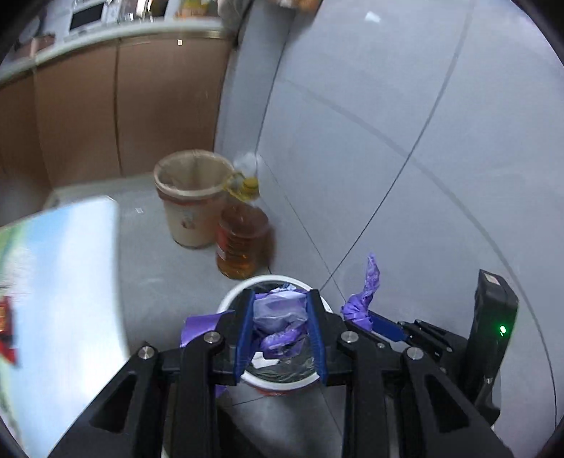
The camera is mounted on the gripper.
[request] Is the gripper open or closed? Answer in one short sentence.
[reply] The gripper is partly open, with its two fingertips apart.
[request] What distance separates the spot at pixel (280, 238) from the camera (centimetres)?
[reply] Roughly 70.7 cm from the viewpoint.
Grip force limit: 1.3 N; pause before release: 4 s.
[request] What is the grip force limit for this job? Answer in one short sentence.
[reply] The grip force limit is 1.3 N.
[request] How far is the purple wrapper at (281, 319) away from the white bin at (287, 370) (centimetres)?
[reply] About 38.1 cm apart.
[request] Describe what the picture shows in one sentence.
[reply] A black gripper with blue fingertips is in front of a crumpled purple item, with a white-rimmed round container below and more containers on the floor by a grey wall.
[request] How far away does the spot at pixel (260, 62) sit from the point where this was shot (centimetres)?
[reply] Maybe 58.3 cm.
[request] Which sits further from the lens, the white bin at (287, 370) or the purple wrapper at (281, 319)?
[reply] The white bin is farther.
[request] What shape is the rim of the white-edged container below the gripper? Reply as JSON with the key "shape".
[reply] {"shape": "round"}
